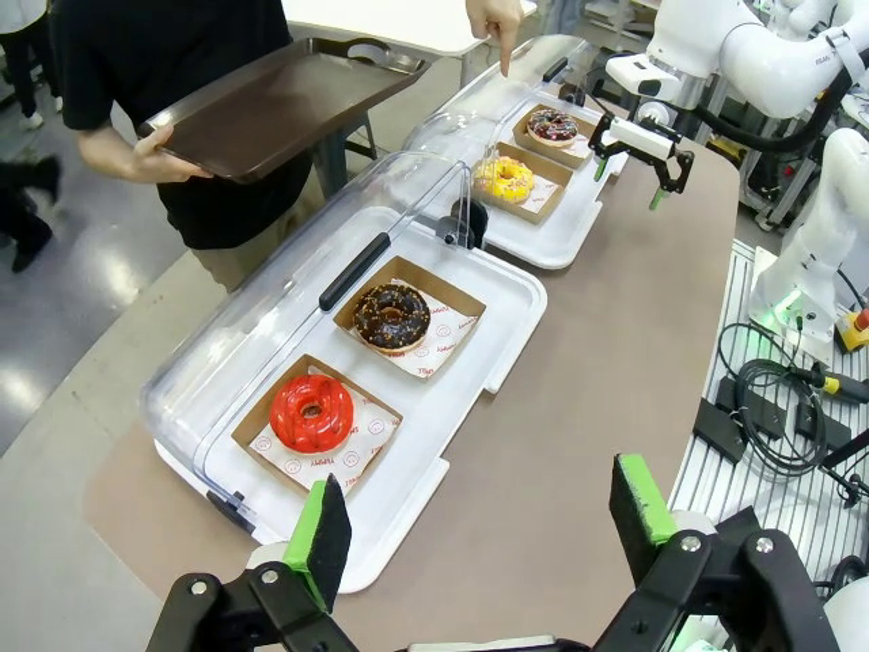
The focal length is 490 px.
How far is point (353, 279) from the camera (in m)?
0.411
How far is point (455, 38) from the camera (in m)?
1.159
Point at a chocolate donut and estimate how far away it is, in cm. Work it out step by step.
Position in the image: (390, 315)
Opposite edges: (353, 318), (429, 318)
Apparent size = 429 - 353 = 76 px
True size ~ 9.2 cm
Distance = focal length * true size / apparent size = 490 * 9.2 / 76 = 59.3 cm
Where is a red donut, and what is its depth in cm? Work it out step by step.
Position in the image: (312, 408)
Opposite edges: (270, 414), (352, 414)
Apparent size = 352 - 270 = 82 px
True size ~ 8.9 cm
Distance = focal length * true size / apparent size = 490 * 8.9 / 82 = 53.2 cm
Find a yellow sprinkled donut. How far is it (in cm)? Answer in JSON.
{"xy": [513, 179], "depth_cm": 74.3}
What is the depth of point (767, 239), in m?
2.104
